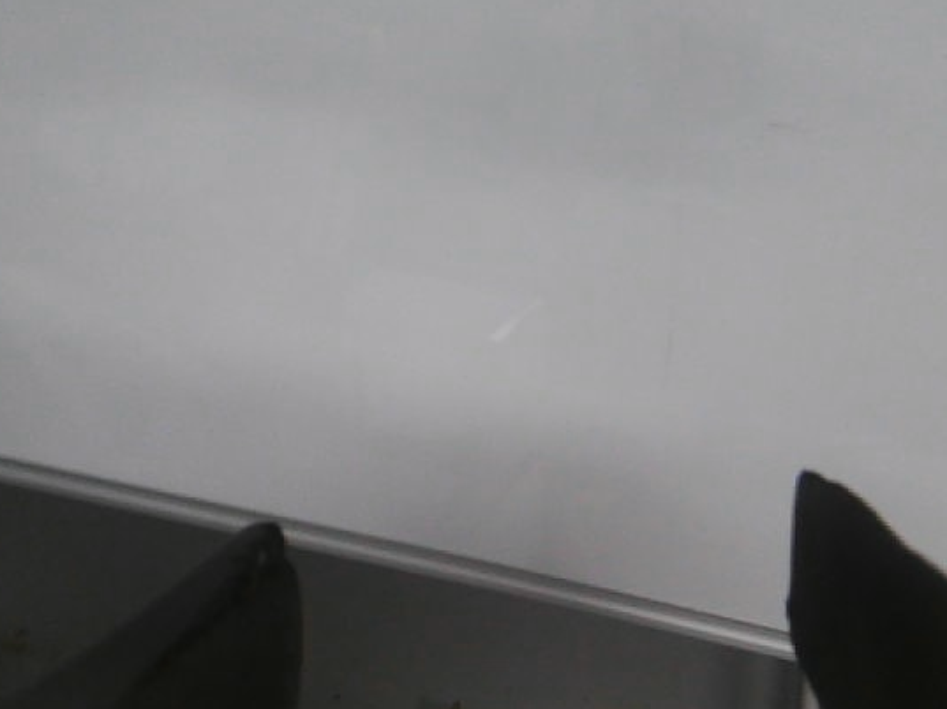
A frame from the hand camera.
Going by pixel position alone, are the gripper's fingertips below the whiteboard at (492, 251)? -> Yes.
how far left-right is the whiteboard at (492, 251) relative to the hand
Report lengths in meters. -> 0.020 meters left.
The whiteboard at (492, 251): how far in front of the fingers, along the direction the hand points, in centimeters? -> 22.4 centimeters.
